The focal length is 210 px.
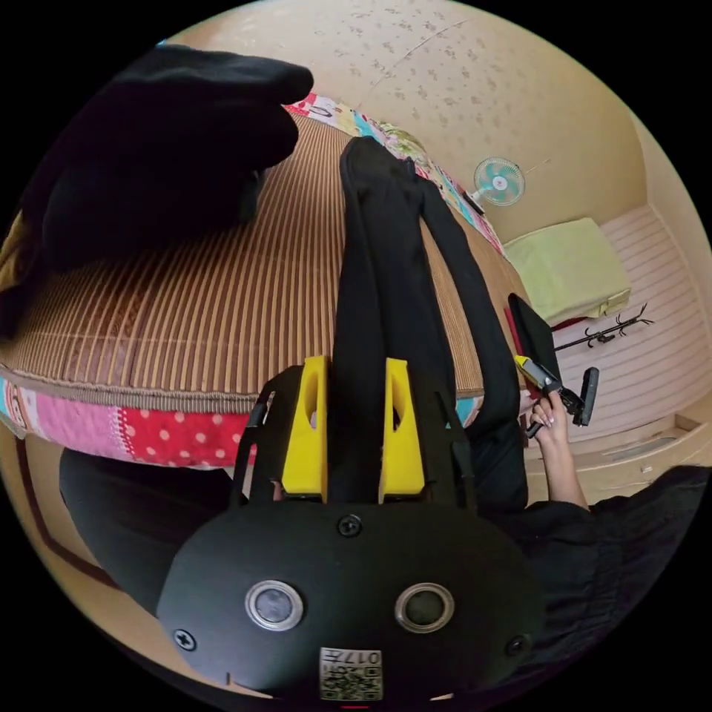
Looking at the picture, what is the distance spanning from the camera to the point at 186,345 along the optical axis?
13.9cm

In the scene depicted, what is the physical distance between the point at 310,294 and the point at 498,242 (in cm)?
142.7

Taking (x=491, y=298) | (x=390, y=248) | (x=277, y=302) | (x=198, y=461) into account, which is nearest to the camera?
(x=198, y=461)

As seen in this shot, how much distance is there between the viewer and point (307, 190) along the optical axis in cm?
26.4

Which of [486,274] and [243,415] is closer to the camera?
[243,415]

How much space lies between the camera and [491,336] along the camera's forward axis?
43.7 cm

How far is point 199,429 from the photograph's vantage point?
136 millimetres

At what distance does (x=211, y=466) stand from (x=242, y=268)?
19.6 centimetres

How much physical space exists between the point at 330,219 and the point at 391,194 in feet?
0.68

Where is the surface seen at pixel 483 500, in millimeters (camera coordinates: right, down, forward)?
(340, 372, 439)

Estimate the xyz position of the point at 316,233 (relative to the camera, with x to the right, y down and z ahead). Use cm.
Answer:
(-5.8, -17.4, 24.7)

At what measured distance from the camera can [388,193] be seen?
1.178 ft

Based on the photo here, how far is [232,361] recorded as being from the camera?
15.8cm

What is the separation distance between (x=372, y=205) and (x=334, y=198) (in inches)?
2.97

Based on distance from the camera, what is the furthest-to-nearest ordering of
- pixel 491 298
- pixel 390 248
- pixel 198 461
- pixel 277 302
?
pixel 491 298 → pixel 390 248 → pixel 277 302 → pixel 198 461

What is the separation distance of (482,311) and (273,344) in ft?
1.53

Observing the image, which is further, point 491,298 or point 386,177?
point 491,298

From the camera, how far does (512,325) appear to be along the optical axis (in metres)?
0.61

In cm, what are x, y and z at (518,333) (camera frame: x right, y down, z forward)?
(54.9, -10.4, 59.3)

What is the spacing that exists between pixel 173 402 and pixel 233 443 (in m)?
0.06

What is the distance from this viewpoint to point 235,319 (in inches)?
6.62

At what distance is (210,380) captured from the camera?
0.472ft
